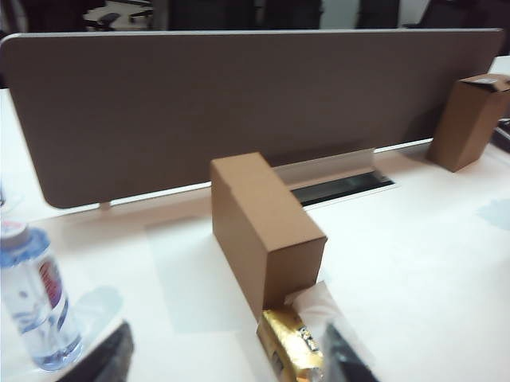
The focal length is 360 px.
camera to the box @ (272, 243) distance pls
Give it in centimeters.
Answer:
47.4 centimetres
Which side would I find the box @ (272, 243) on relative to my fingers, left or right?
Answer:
right
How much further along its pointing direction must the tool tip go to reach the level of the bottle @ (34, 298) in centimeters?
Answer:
22.8 centimetres
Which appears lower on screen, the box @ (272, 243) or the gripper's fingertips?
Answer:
the gripper's fingertips
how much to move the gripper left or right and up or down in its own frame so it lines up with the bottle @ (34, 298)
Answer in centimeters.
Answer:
24.4 centimetres left; 21.8 centimetres down
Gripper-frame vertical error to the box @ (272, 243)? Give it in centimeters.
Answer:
20.9 centimetres down
